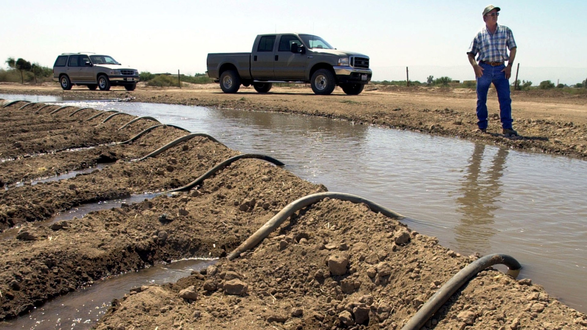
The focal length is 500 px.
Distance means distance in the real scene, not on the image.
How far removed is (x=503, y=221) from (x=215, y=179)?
304cm

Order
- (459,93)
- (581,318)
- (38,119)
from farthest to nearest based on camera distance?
(459,93) > (38,119) > (581,318)

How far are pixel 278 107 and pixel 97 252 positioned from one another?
1046 cm

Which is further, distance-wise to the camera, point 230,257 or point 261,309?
point 230,257

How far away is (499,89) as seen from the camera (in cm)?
830

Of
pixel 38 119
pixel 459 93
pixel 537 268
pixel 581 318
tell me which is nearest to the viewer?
pixel 581 318

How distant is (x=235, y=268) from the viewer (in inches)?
134

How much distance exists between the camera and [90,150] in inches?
291

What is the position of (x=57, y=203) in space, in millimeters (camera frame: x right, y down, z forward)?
(-2304, 380, 4828)

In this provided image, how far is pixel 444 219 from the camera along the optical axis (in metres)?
4.47

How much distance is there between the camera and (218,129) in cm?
996

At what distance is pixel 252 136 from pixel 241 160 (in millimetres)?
3179

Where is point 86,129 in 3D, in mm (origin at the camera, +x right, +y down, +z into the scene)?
(-3877, -662, 9289)

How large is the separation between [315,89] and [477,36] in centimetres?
880

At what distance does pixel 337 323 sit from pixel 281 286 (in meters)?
0.51

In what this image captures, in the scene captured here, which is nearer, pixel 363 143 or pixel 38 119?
pixel 363 143

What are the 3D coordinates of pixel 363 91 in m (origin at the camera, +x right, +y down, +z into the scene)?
(3.27, -3.44, 23.08)

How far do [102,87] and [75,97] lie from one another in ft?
9.51

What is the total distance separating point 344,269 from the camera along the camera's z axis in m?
3.27

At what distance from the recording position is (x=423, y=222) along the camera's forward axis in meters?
4.38

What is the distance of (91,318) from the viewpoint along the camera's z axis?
2936mm

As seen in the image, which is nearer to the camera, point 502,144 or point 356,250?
point 356,250

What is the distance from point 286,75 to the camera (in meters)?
16.9
